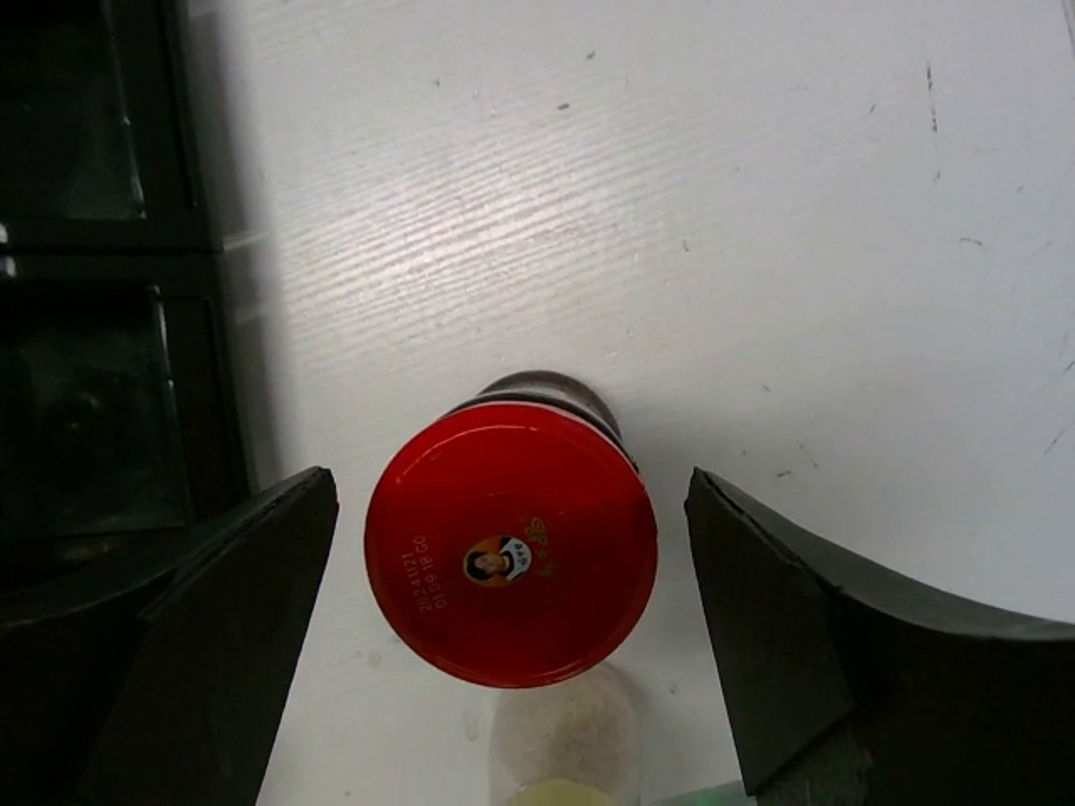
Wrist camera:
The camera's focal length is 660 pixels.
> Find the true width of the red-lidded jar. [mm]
Best guess: 64mm.
